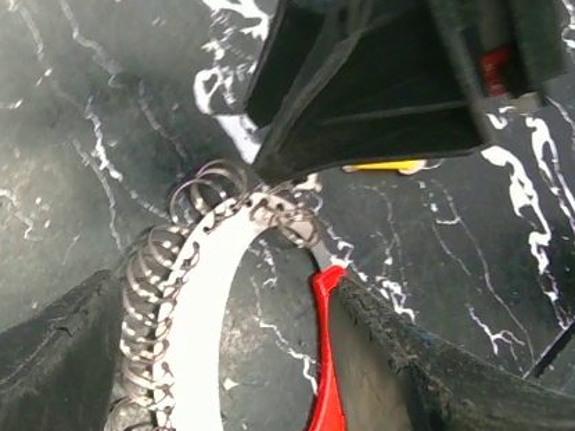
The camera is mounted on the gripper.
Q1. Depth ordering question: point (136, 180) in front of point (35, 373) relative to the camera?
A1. no

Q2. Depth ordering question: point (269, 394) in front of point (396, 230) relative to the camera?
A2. yes

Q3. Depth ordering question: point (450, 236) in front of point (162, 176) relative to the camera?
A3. no

